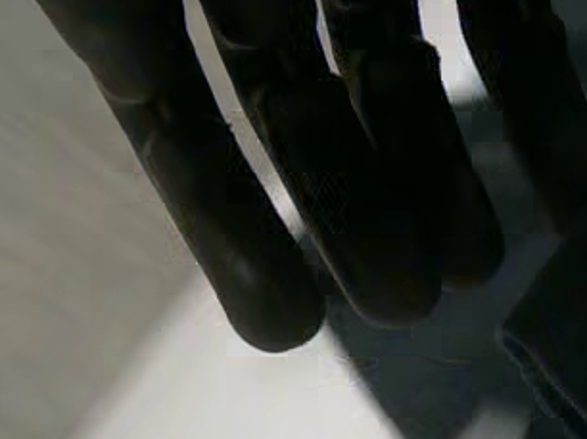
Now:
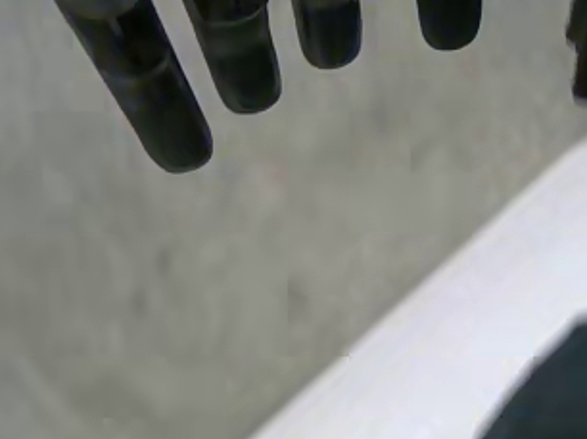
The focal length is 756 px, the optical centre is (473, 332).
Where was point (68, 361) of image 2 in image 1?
[104, 132]
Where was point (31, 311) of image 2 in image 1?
[63, 93]
